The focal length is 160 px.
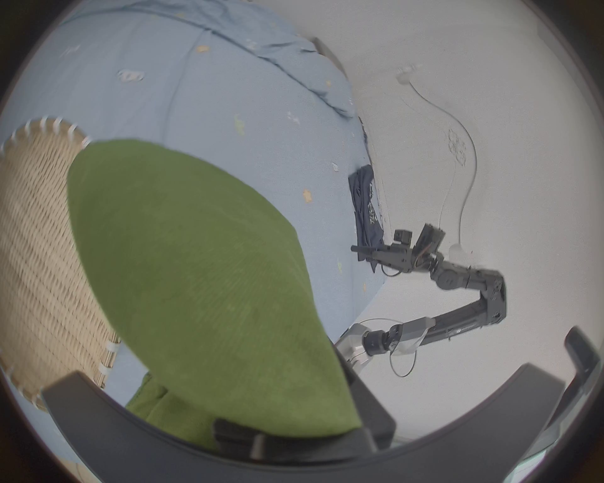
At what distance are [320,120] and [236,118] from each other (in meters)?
0.39

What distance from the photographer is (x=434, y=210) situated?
30.35 inches

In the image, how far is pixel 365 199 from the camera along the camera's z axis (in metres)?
0.71

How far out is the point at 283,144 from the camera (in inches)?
14.24

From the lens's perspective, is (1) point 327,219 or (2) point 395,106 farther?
(2) point 395,106

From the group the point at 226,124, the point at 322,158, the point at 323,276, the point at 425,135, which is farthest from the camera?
the point at 425,135

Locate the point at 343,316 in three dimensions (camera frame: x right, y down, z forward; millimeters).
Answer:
(135, 241, 491)

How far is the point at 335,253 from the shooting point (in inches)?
19.27

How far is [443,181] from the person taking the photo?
71.3 centimetres

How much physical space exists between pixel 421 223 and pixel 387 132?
24.89 inches

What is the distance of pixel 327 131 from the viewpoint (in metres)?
0.56

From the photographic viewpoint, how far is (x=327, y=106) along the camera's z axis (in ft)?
1.98

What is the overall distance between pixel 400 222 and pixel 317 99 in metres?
0.81

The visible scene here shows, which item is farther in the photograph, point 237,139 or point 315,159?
point 315,159

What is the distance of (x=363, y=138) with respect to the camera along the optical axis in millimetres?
930

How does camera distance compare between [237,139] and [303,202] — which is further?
[303,202]

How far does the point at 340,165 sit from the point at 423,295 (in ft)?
2.90

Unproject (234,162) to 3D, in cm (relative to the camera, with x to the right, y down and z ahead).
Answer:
(-12.0, -14.1, 26.0)

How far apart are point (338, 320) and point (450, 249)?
789 mm

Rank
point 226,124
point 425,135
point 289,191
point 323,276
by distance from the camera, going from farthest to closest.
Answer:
point 425,135 → point 323,276 → point 289,191 → point 226,124

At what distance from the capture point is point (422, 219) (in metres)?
0.82

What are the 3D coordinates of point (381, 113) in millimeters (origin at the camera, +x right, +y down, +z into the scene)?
(547, -890, 874)

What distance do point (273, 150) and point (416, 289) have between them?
1.04 meters
